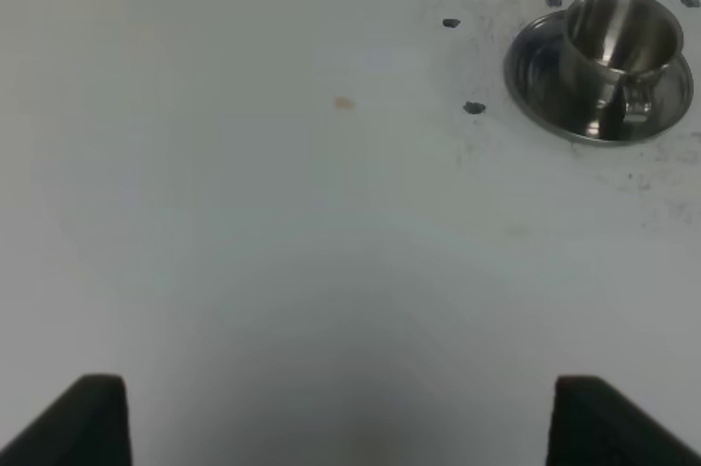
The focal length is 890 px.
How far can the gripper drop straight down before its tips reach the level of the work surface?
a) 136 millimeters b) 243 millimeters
b) 243 millimeters
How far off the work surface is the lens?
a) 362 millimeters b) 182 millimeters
a) 362 millimeters
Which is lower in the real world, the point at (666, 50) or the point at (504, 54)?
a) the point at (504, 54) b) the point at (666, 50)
a) the point at (504, 54)
